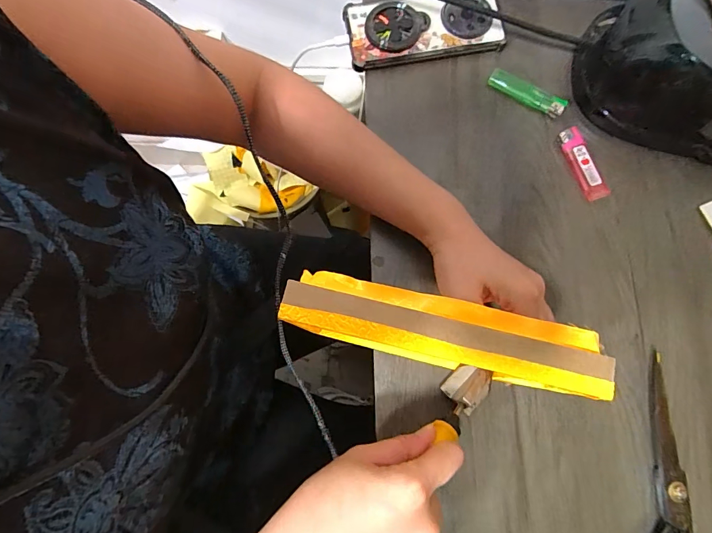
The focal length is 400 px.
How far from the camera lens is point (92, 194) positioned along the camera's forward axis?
214 mm

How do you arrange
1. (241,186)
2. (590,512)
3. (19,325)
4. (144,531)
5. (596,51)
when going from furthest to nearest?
(241,186) → (596,51) → (590,512) → (144,531) → (19,325)

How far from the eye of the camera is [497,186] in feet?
1.317

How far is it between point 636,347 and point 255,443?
0.418 m

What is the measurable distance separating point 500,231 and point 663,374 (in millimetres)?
190

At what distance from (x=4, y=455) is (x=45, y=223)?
0.326ft

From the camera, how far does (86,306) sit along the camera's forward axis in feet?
0.667

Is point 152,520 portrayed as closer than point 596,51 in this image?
Yes

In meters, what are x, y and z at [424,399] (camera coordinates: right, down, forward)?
(0.061, 0.119, 0.355)

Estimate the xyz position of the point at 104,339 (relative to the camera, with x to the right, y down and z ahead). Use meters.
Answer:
(-0.135, 0.039, 0.213)

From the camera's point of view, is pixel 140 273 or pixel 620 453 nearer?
pixel 140 273

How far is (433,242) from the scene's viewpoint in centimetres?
33.0

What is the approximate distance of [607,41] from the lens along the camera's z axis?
39.3 cm

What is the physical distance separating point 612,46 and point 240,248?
46.6cm

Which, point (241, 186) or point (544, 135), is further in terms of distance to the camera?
point (241, 186)

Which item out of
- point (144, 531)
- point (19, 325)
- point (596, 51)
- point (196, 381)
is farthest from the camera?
point (596, 51)

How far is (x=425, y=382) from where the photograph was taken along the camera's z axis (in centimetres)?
36.0

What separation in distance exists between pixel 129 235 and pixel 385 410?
249 millimetres

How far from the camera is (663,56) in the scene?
1.152ft

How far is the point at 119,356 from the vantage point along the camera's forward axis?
0.221m

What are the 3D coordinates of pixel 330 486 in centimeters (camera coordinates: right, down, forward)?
(-1.5, 13.0, 23.5)

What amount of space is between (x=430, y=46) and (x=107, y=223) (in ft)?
1.188

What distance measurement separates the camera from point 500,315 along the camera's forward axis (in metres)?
0.208
